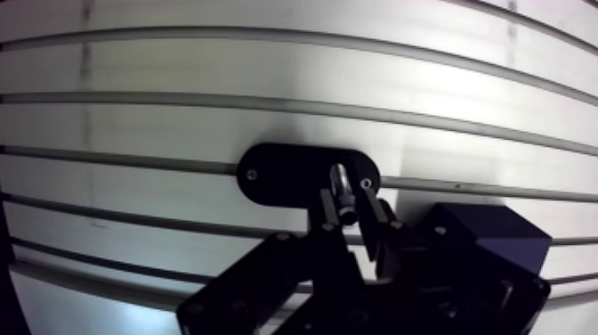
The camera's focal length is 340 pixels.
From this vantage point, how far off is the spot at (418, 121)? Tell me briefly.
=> I'd say 246 millimeters.
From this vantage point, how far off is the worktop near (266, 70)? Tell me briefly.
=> I'd say 233 millimeters.
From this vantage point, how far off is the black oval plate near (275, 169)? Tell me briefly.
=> I'd say 239 millimeters.
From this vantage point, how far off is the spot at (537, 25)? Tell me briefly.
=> I'd say 220 millimeters.
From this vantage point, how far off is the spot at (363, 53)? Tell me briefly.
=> I'd say 228 millimeters.
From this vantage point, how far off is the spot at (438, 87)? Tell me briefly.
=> I'd say 234 millimeters.
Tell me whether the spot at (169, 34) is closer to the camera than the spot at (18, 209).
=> yes
